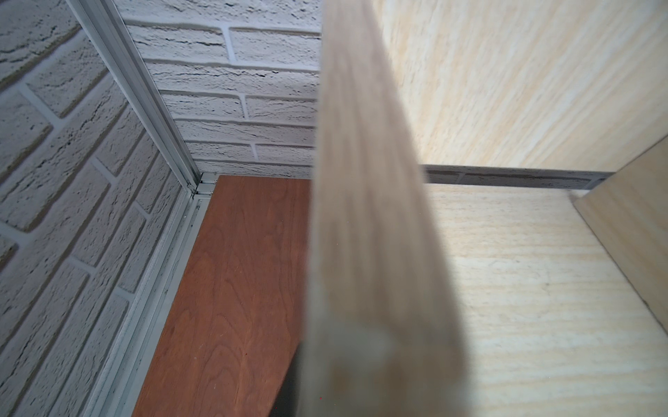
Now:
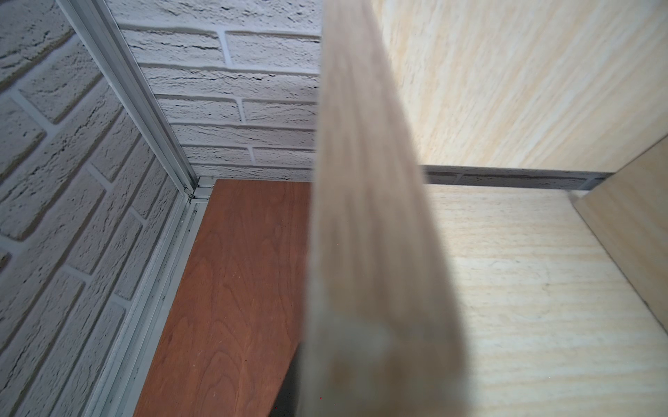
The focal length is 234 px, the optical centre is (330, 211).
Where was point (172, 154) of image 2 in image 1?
[175, 149]
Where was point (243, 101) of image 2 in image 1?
[246, 98]
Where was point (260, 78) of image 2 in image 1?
[263, 75]
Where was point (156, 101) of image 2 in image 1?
[160, 97]
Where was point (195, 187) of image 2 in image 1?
[198, 182]
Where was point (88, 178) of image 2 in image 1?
[94, 172]
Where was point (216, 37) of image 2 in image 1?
[220, 33]
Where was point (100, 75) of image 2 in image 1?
[106, 70]
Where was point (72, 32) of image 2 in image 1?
[79, 28]
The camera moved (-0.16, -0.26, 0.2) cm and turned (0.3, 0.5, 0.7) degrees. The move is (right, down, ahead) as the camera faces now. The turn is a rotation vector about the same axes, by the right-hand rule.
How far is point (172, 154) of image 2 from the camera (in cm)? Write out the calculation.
Match in image 1: (175, 149)
Lens distortion: small
With the camera's turn undone = (175, 149) rotated by (-0.3, -0.5, -0.7) degrees = (172, 152)
Parallax in y = 152 - 154 = -2 px, too small to triangulate
Estimated depth: about 45.3 cm
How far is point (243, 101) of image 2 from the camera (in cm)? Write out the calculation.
Match in image 1: (246, 98)
Lens distortion: small, but non-square pixels can throw off triangulation
Estimated depth: about 39.6 cm
